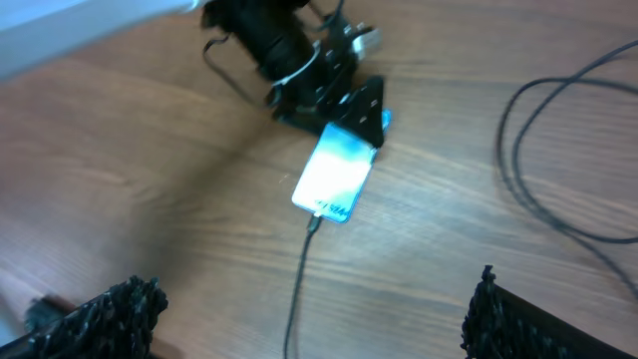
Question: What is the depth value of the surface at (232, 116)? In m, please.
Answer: It's 0.478 m away.

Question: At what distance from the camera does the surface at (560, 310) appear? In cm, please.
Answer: It's roughly 34.3 cm from the lens.

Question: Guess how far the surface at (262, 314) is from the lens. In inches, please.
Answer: That's 16.1 in.

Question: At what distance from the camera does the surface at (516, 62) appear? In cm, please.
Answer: The surface at (516, 62) sits about 40.6 cm away.

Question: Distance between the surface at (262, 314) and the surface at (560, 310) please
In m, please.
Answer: The distance is about 0.338 m.

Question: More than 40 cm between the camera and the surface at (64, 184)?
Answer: Yes

